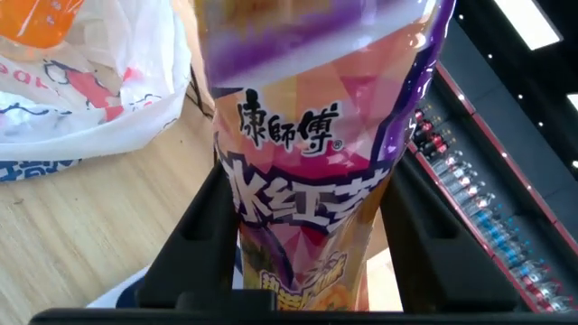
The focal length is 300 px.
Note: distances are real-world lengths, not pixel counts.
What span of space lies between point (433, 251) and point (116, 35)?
360 millimetres

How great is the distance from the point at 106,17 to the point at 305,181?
0.348m

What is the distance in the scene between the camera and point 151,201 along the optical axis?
0.269 meters

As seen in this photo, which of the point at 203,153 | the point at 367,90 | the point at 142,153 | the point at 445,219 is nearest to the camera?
the point at 367,90

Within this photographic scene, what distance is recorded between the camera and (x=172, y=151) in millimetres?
346

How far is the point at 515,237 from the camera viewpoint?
1.877m

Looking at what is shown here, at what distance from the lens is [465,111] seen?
1812 mm

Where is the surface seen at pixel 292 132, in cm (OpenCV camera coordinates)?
(0.1, -0.6, 6.2)

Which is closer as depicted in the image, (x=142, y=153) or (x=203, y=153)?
(x=142, y=153)

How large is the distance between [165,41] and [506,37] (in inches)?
85.79

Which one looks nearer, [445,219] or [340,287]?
[445,219]

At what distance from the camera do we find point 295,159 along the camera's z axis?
0.066 meters

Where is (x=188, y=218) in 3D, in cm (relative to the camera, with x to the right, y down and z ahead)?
(-2.9, 1.7, 8.5)

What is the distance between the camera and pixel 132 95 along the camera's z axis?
30.0cm

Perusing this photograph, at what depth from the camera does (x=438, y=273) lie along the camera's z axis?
0.070m

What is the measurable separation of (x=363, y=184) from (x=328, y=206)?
1.0 centimetres

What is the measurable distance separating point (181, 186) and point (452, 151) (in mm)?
1949

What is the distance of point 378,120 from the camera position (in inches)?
2.53

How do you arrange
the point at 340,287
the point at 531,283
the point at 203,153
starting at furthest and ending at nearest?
the point at 531,283 → the point at 203,153 → the point at 340,287

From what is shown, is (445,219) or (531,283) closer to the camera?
(445,219)

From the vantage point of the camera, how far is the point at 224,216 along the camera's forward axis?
8.7 cm

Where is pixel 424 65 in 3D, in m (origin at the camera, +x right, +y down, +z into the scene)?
(0.029, -0.020, 0.061)

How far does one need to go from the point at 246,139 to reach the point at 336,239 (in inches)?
1.64
